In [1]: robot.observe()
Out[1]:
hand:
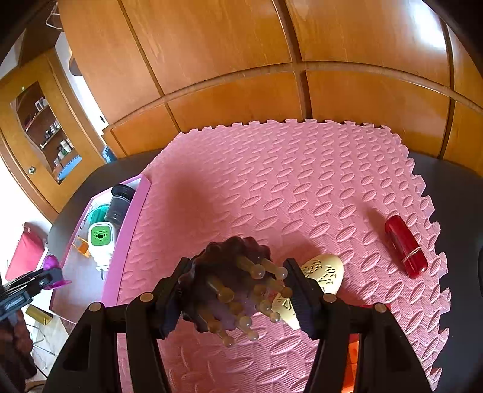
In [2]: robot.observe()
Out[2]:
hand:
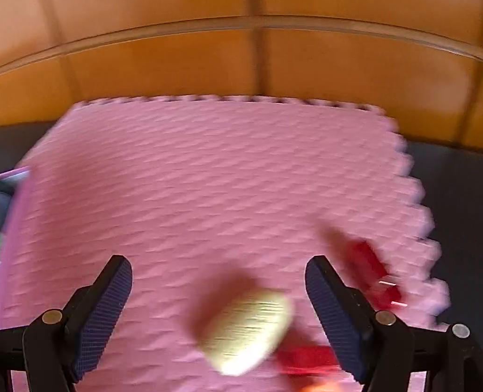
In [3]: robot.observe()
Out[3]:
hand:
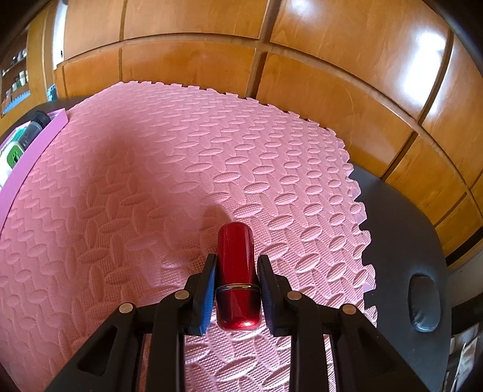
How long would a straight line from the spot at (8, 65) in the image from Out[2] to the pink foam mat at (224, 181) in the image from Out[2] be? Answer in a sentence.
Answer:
The segment joining the spot at (8, 65) in the image from Out[2] and the pink foam mat at (224, 181) in the image from Out[2] has a length of 61.0 cm.
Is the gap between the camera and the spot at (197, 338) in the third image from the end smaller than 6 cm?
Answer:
No.
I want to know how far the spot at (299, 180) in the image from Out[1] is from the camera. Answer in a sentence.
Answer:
The estimated depth of the spot at (299, 180) in the image from Out[1] from the camera is 24.8 cm.
